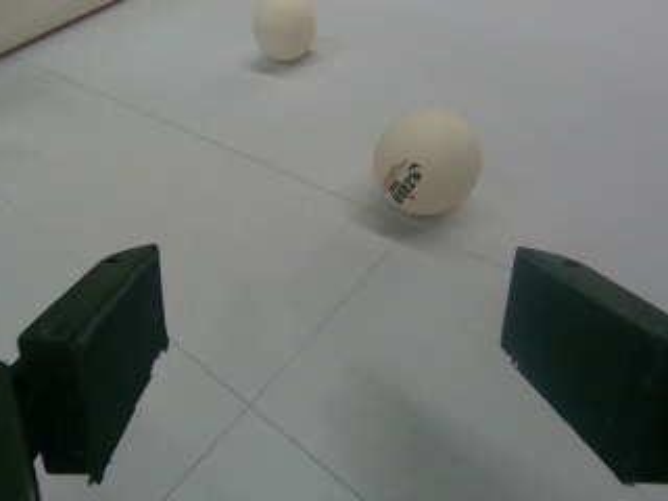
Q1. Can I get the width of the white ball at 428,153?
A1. roughly 1.5 inches

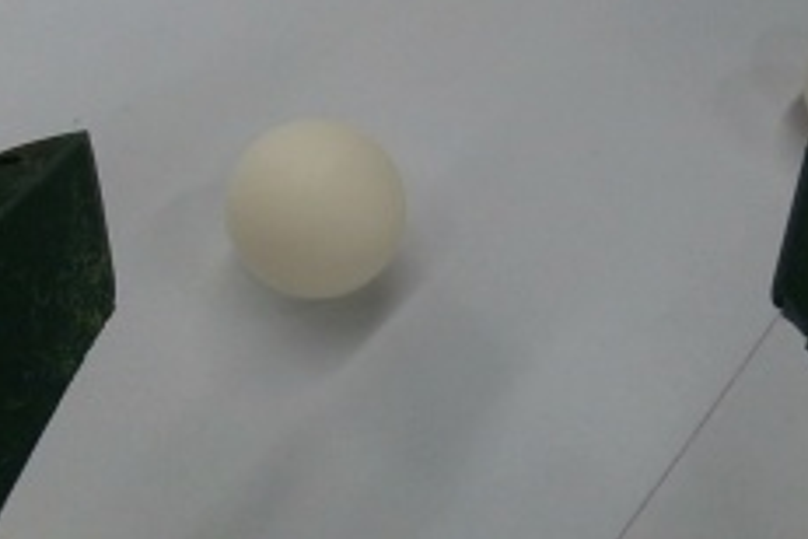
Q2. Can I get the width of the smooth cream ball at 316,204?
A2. roughly 1.5 inches

